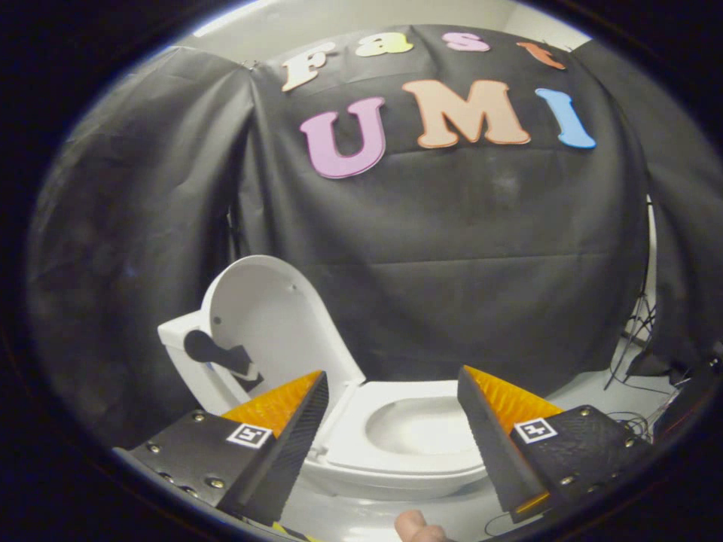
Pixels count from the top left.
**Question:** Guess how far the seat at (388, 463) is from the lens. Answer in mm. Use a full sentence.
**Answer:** Measured from the camera, the seat at (388, 463) is 298 mm away.

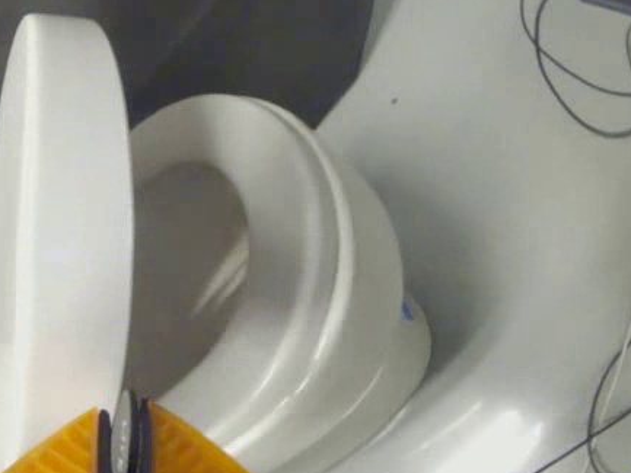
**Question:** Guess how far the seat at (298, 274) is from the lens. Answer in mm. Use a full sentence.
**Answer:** Measured from the camera, the seat at (298, 274) is 272 mm away.

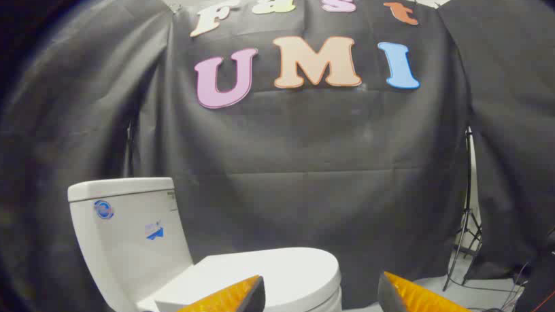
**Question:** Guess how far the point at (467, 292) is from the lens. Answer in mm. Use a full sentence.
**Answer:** Measured from the camera, the point at (467, 292) is 593 mm away.

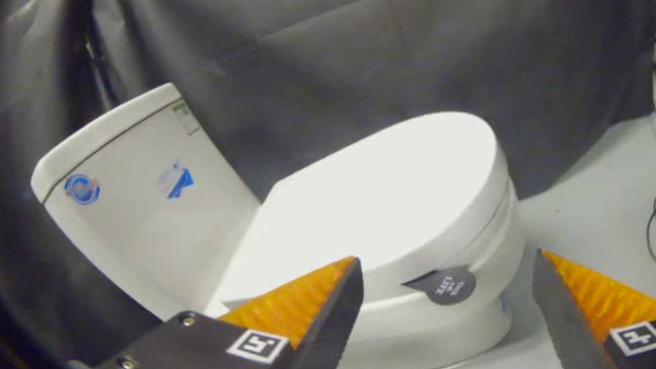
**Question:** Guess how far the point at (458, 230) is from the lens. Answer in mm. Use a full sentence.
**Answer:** Measured from the camera, the point at (458, 230) is 253 mm away.

